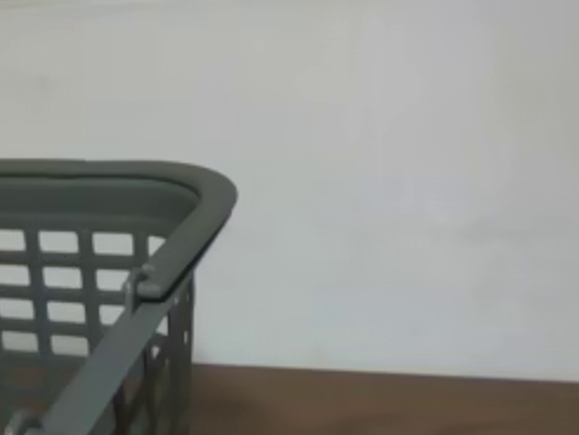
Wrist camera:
(1) The white wall located at 353,183 — depth? Measure in mm. Answer in a sentence.
Solution: Along the camera's viewing axis, the white wall located at 353,183 is 696 mm out.
(2) depth from camera for the spot at pixel 43,244
Measure in mm. Tell me briefly.
Solution: The depth at the spot at pixel 43,244 is 455 mm.
(3) What's the distance between the white wall located at 353,183 and the spot at pixel 72,17? Measure in mm. Reply in plain English.
Solution: Straight-line distance, the white wall located at 353,183 to the spot at pixel 72,17: 285 mm.
(4) From the camera, how far is the spot at pixel 41,317? Measure in mm. Answer in a sentence.
Solution: Judging by eye, the spot at pixel 41,317 is 452 mm from the camera.
(5) How far are the spot at pixel 391,379 and the spot at pixel 41,317 from each other? Measure in mm. Answer in a sentence.
Solution: The spot at pixel 391,379 and the spot at pixel 41,317 are 392 mm apart.
(6) Give me the range from the camera to the spot at pixel 506,355. Measure in mm. Answer in a sentence.
Solution: Measured from the camera, the spot at pixel 506,355 is 736 mm away.
(7) What is the distance between the camera and the spot at pixel 142,211? Measure in mm. Answer in a sentence.
Solution: Seen from the camera, the spot at pixel 142,211 lies at a depth of 423 mm.
